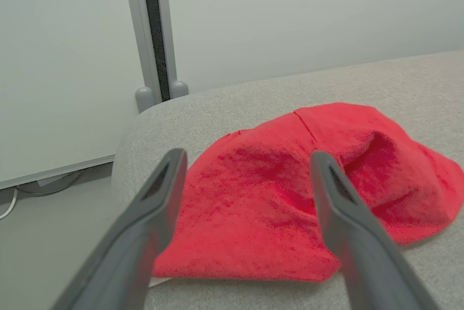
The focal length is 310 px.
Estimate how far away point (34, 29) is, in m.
0.556
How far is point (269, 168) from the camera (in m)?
0.212
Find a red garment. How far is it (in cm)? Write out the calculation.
Pixel: (292, 198)
Endpoints: (272, 119), (328, 278)
Size in the image = sqrt((328 - 272)^2 + (278 - 119)^2) = 169 px
Actual size: about 10.9 cm
Depth = focal length * actual size / size in the image = 310 * 10.9 / 169 = 20.0 cm
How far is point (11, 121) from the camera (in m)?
0.625
